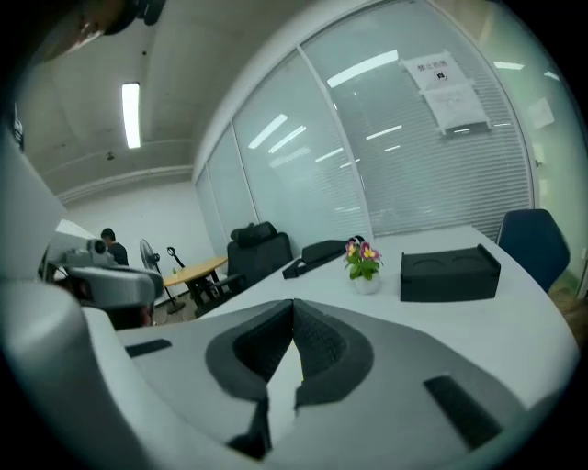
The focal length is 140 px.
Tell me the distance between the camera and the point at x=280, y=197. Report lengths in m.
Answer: 1.19 meters
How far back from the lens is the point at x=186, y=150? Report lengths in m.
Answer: 2.60 meters
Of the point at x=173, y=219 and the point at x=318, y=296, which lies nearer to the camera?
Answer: the point at x=318, y=296
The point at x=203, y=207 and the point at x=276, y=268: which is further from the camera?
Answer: the point at x=203, y=207
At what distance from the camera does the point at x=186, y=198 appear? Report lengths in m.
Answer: 2.70 meters
